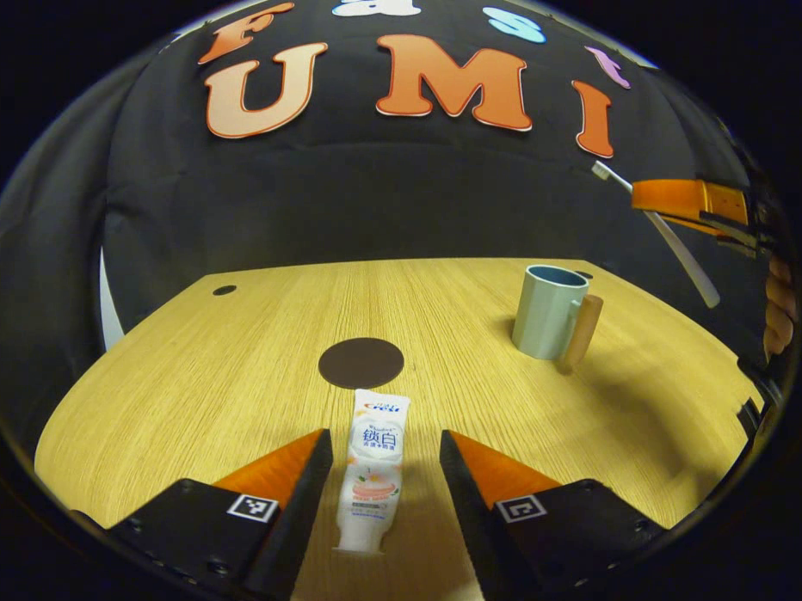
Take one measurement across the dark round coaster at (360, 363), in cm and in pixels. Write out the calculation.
Physical size ≈ 9.6 cm
Opposite edges: (318, 363), (404, 363)
Size in the image = 404 - 318 = 86 px
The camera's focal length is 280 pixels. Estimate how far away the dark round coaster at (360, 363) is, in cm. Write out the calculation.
Distance = focal length * physical size / size in the image = 280 * 9.6 / 86 = 31.3 cm
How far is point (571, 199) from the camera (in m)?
0.563
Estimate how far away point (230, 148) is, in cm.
43.1
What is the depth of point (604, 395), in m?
0.217
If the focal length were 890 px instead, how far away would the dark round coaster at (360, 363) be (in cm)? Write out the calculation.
Distance = focal length * physical size / size in the image = 890 * 9.6 / 86 = 99.3 cm
